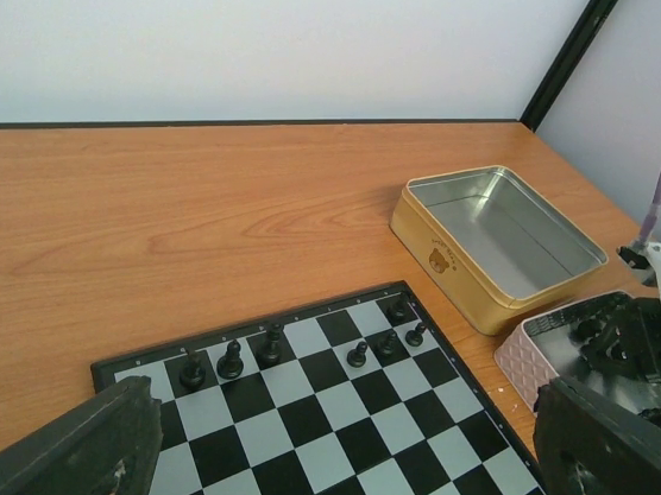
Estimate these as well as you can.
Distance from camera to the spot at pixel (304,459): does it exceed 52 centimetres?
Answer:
no
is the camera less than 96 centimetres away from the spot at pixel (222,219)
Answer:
yes
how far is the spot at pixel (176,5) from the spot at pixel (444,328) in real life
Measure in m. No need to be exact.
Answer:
0.45 metres
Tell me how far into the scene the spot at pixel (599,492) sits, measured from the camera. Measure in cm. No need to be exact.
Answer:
8 centimetres
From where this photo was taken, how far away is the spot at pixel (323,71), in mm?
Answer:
653 millimetres
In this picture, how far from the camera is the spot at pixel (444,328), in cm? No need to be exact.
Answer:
45 centimetres
